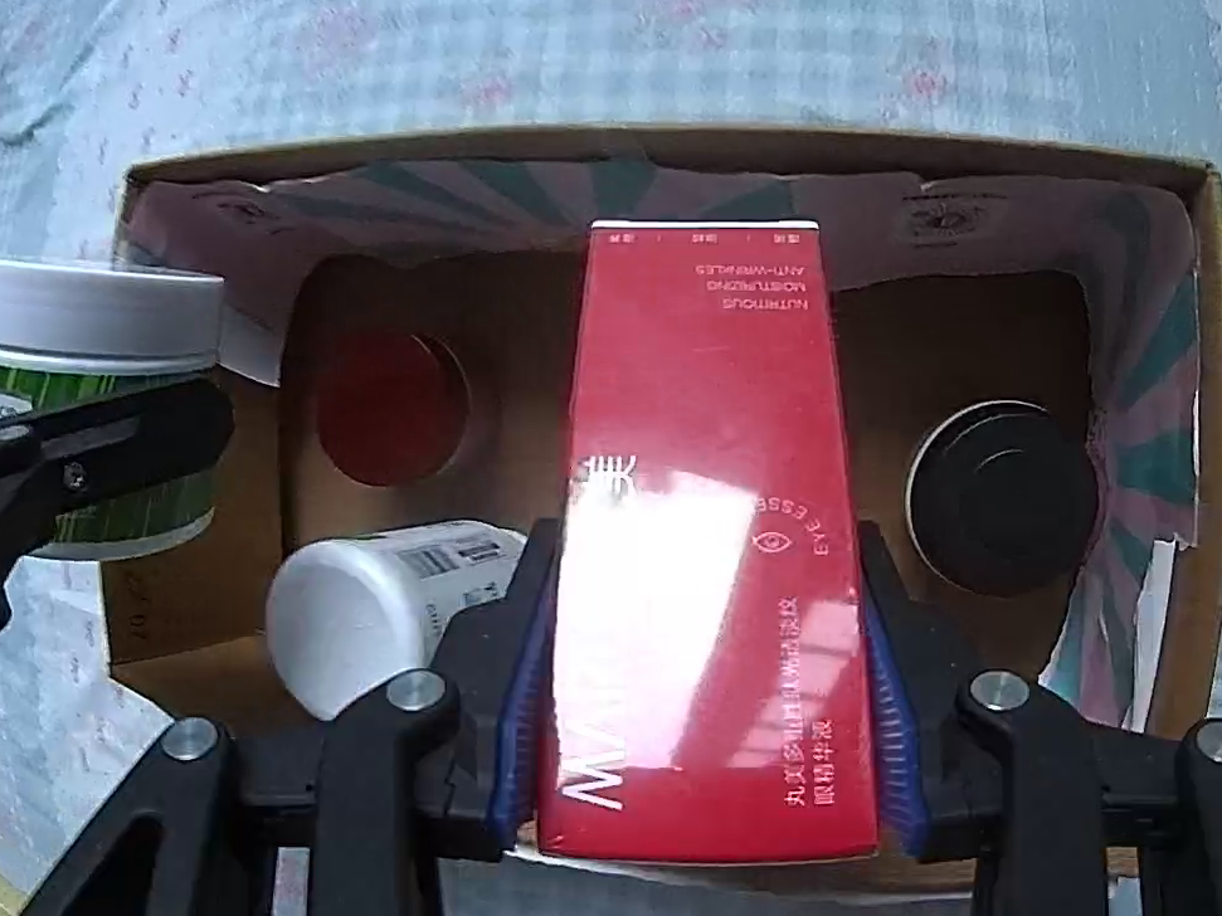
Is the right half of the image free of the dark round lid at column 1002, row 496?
No
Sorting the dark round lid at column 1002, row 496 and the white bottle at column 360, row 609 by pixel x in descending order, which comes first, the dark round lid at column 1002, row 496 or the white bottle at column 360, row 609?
The dark round lid
